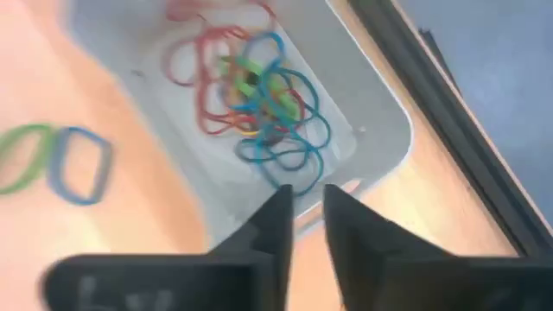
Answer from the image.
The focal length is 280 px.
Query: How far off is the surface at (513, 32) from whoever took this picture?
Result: Its depth is about 0.241 m.
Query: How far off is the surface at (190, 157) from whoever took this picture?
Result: Its depth is about 0.237 m.
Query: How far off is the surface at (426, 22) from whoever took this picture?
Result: Its depth is about 0.239 m.
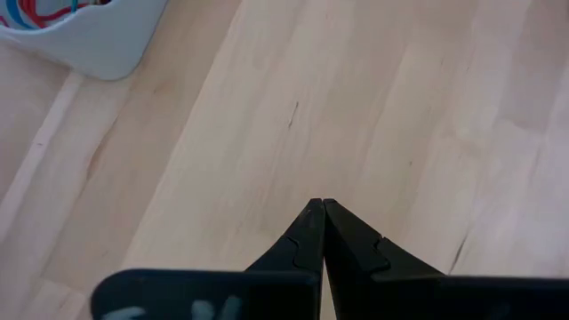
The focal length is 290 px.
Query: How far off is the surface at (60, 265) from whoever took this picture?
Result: Its depth is about 0.200 m.
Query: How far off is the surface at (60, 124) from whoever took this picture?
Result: Its depth is about 0.209 m.
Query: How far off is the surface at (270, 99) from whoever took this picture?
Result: Its depth is about 0.226 m.
